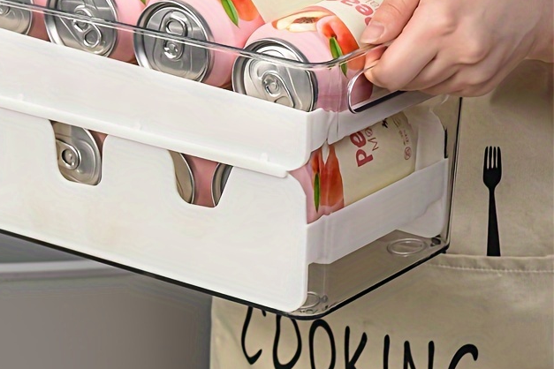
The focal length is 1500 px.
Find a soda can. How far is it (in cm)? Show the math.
Location: (349, 167)
Edges: (215, 204), (414, 146)
Size in the image = √((414 - 215)² + (204 - 146)²) = 207 px
True size ≈ 12.7 cm
Distance = focal length × true size / size in the image = 1500 × 12.7 / 207 = 92.0 cm
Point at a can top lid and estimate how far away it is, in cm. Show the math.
Location: (276, 76)
Edges: (238, 58), (317, 95)
Size in the image = √((317 - 238)² + (95 - 58)²) = 87 px
True size ≈ 5.2 cm
Distance = focal length × true size / size in the image = 1500 × 5.2 / 87 = 89.7 cm
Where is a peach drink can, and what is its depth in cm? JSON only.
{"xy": [224, 11], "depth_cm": 91.3}
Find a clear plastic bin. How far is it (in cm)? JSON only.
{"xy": [147, 171], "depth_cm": 93.3}
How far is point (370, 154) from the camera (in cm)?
93.0
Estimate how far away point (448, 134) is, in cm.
100.5
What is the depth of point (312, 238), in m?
0.885
